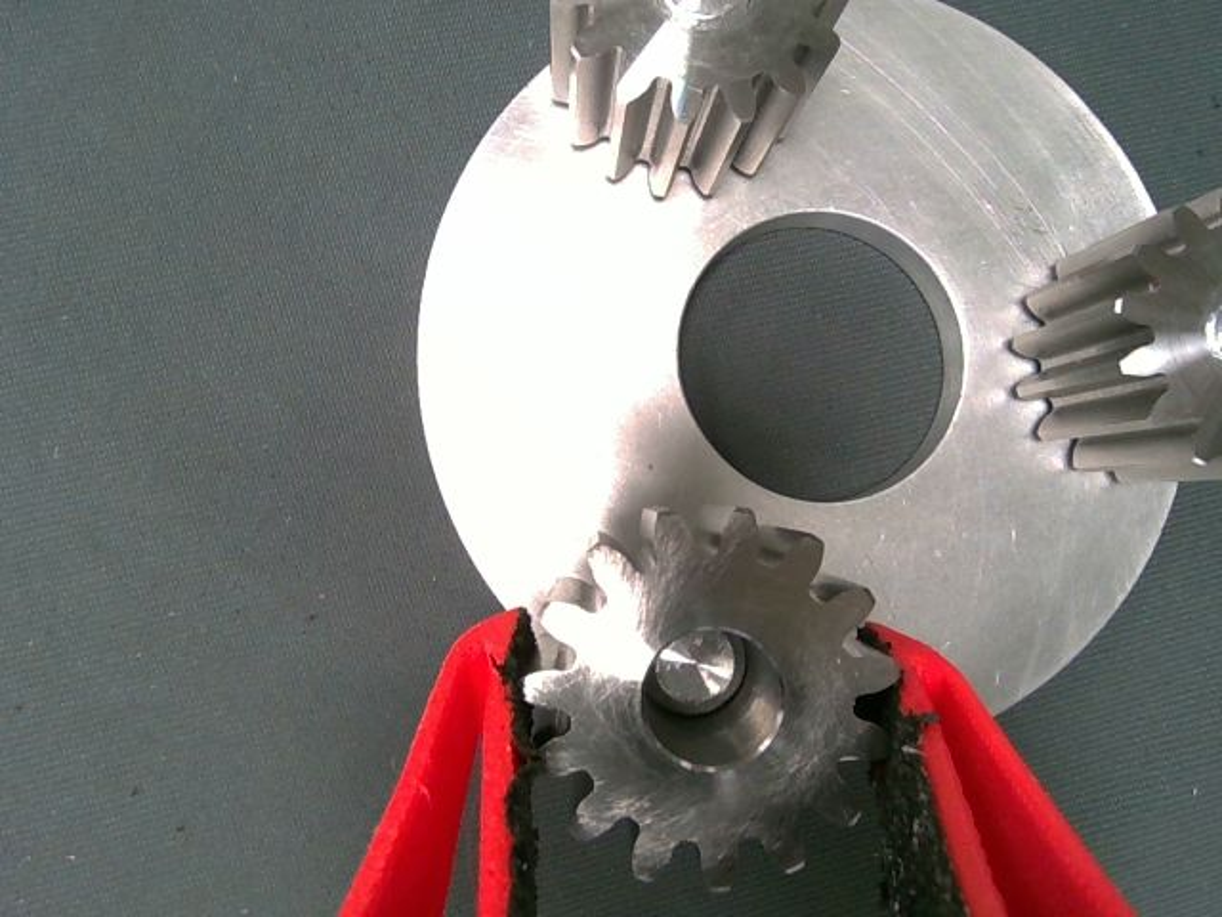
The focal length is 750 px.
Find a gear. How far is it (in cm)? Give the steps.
Pixel: (715, 679)
Edges: (654, 874), (754, 519)
Size in the image = √((754 - 654)² + (874 - 519)²) = 369 px
Real size ≈ 4.0 cm
Distance from the camera = focal length · real size / size in the image = 750 · 4.0 / 369 = 8.1 cm
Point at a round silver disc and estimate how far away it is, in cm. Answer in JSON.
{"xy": [940, 148], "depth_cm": 12.7}
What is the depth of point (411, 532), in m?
0.121
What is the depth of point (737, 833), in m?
0.080
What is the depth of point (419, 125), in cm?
12.5
